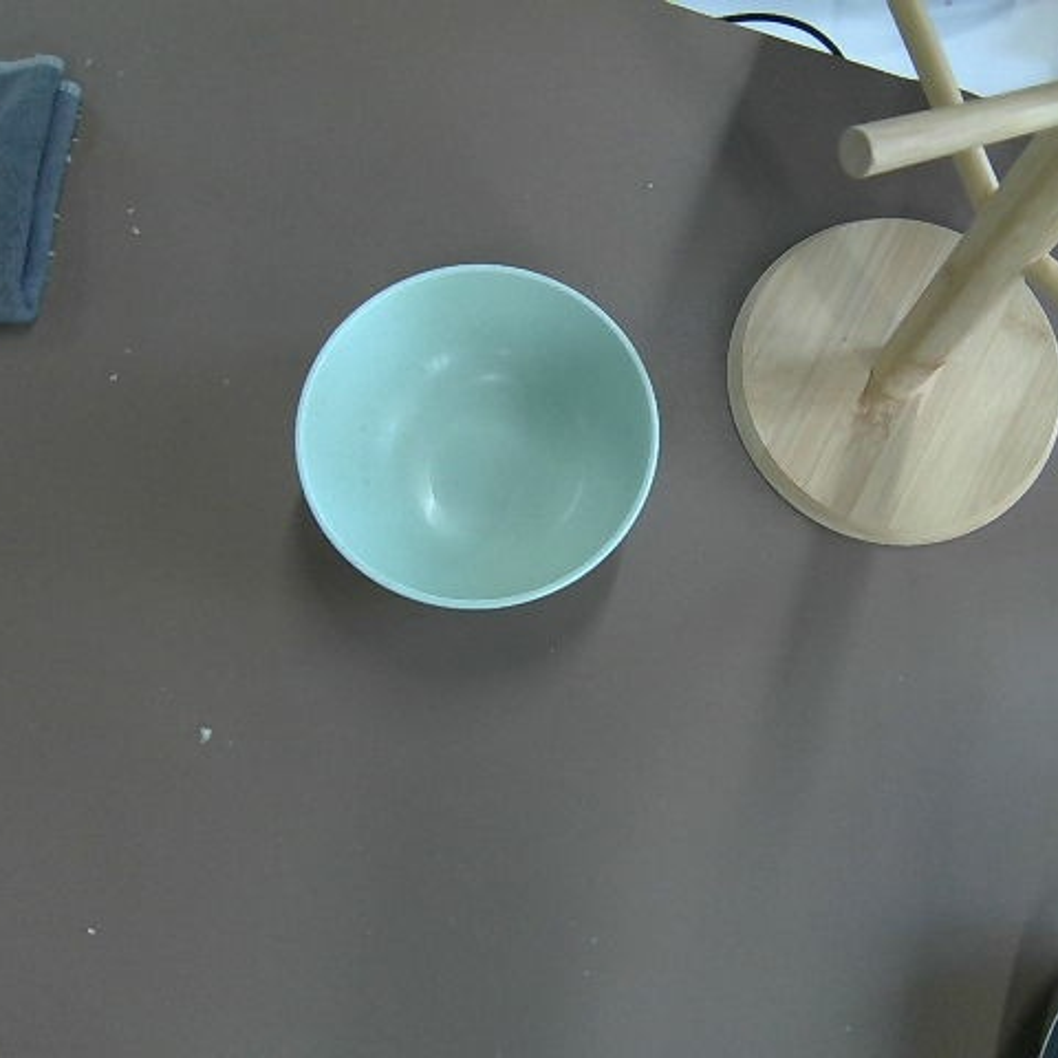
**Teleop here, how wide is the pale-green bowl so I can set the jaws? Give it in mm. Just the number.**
133

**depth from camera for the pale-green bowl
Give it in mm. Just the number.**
427

